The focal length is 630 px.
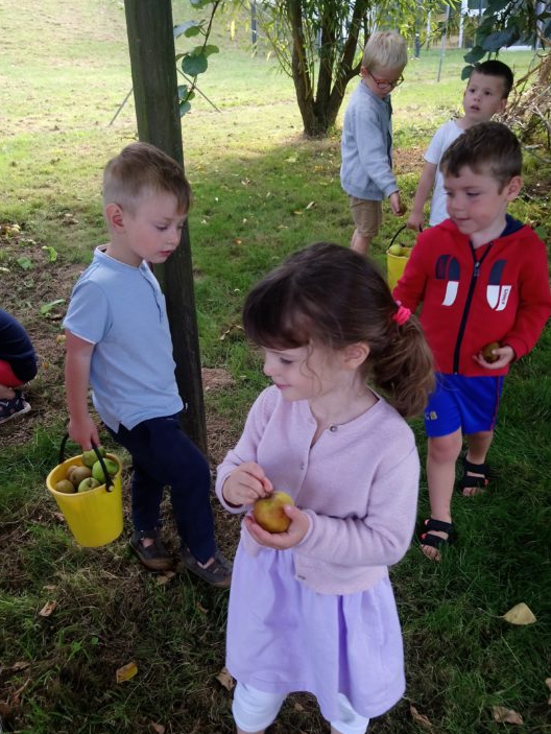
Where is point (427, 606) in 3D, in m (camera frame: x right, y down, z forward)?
(0.60, 0.95, 2.49)

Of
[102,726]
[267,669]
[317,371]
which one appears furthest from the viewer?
[102,726]

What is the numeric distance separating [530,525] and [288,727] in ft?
4.70

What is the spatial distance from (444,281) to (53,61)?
21377 millimetres

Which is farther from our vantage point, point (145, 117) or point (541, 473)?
point (541, 473)

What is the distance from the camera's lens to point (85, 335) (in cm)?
201

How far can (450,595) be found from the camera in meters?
2.55

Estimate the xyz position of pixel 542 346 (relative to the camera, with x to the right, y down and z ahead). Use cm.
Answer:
(170, -13, 411)

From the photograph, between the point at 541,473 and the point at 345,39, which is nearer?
the point at 541,473

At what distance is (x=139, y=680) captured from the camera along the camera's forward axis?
2196mm

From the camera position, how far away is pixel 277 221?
21.0ft

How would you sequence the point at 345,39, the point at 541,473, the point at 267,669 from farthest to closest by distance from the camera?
the point at 345,39 → the point at 541,473 → the point at 267,669

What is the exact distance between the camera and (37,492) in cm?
304

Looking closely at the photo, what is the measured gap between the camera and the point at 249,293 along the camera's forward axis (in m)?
1.35

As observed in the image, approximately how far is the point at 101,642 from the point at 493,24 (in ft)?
10.9

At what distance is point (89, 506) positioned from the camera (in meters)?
2.15

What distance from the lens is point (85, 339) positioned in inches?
79.4

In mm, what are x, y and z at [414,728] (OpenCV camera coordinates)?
(461, 1197, 2072)

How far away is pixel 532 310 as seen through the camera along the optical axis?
2551mm

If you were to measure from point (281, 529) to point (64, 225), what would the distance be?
19.5 feet

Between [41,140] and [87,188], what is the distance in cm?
346

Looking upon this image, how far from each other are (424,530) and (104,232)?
4.68 m

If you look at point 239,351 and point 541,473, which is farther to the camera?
point 239,351
